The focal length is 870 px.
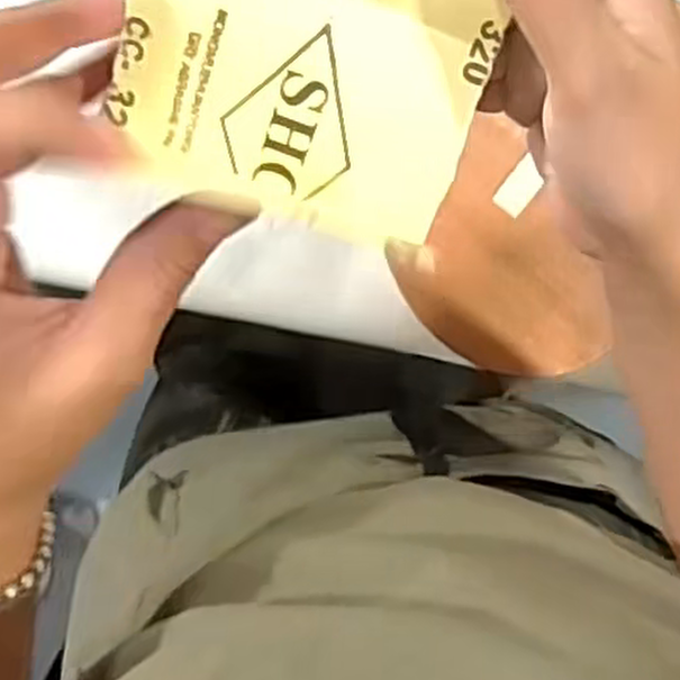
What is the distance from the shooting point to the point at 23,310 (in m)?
0.216

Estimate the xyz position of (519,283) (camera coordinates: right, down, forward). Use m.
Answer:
(0.087, -0.028, 0.411)

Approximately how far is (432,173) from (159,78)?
0.073 metres

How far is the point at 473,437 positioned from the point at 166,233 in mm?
357

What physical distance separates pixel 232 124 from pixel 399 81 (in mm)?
45

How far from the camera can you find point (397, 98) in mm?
227

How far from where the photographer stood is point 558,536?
30.1cm

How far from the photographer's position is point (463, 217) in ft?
1.344

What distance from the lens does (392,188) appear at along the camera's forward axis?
235 mm

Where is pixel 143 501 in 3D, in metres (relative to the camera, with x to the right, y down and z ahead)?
(-0.116, 0.098, 0.599)

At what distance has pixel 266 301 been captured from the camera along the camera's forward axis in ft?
1.617

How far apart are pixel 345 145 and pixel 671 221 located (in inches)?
3.47

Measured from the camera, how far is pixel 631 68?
193mm

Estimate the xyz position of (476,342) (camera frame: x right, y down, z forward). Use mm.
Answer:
(68, 0, 423)

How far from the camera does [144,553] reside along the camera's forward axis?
556 mm

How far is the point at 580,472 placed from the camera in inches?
18.18
